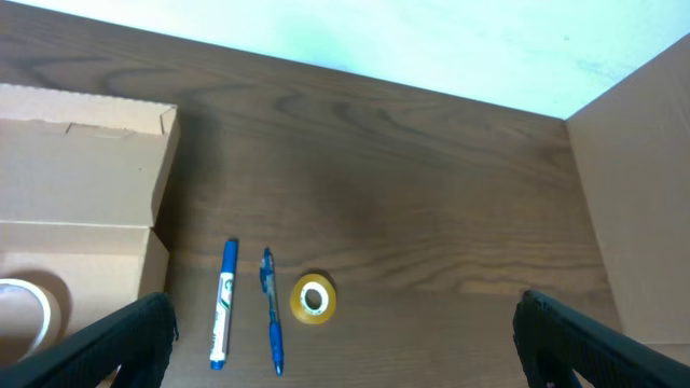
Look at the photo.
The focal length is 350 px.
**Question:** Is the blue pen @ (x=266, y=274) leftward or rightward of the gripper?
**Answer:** left

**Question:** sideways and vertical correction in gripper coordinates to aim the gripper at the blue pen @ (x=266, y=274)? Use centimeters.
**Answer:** 9 centimeters left and 20 centimeters down

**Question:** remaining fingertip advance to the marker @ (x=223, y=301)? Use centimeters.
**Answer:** roughly 24 centimeters

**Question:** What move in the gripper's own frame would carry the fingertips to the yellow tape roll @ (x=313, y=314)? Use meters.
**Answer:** 0.04 meters left, 0.23 meters down and 0.24 meters forward

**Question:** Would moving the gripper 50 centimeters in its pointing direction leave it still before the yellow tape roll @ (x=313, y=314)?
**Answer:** no

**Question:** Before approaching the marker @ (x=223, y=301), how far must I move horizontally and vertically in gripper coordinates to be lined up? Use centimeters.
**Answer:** 14 centimeters left and 20 centimeters down

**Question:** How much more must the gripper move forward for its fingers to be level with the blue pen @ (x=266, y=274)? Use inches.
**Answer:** roughly 11 inches

